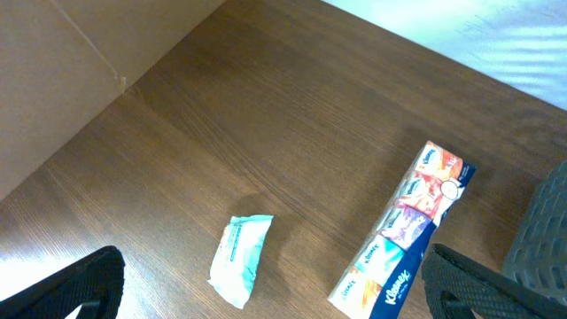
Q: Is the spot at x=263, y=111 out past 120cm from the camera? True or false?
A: false
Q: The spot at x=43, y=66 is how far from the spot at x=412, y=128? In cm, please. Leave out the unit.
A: 59.9
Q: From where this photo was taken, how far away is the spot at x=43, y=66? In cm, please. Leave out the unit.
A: 43.7
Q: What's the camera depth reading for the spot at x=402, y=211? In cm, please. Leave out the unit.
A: 38.2
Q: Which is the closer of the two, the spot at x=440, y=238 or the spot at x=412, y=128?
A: spot at x=440, y=238
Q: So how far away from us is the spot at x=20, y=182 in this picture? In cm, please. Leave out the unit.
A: 50.6
